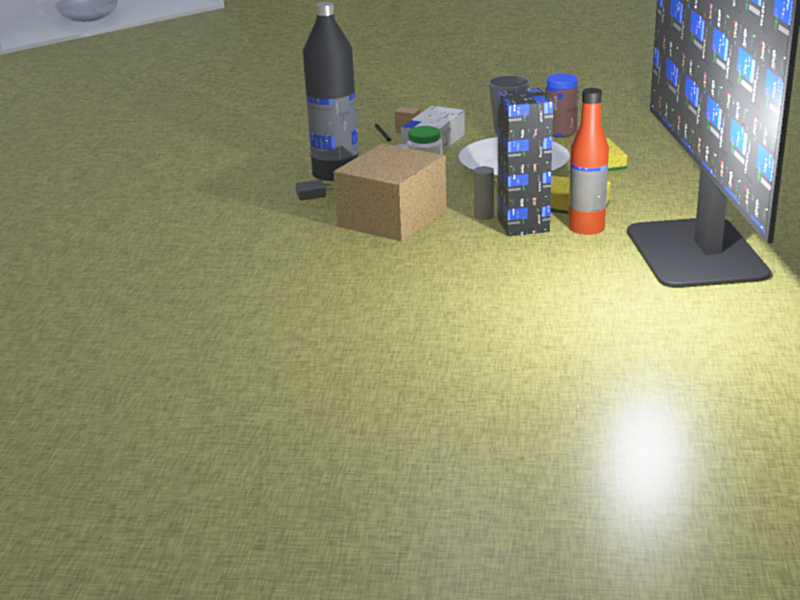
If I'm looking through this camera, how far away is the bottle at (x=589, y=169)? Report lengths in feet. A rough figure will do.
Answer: about 6 ft
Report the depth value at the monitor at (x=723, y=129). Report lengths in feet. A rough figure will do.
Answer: about 5 ft
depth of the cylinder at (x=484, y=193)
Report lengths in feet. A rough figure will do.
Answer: about 6 ft
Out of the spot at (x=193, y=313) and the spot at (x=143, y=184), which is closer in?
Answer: the spot at (x=193, y=313)
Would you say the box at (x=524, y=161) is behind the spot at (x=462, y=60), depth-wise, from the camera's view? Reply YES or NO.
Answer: NO
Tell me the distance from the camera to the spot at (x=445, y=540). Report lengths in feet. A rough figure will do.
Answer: about 4 ft
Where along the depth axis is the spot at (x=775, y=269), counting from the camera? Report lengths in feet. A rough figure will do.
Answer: about 6 ft
